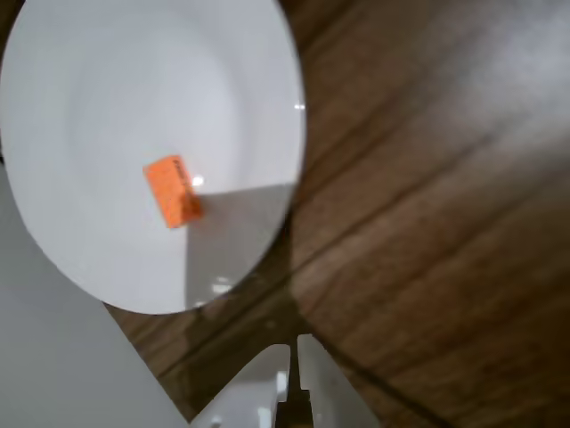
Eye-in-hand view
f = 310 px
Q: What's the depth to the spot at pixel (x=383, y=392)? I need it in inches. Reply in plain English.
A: The depth is 6.1 inches.
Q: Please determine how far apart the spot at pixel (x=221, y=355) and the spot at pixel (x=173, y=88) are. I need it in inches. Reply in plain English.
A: My estimate is 6.3 inches.
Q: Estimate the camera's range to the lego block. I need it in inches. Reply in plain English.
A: Estimated at 6.5 inches.
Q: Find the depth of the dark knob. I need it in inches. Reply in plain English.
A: This photo doesn't show any dark knob.
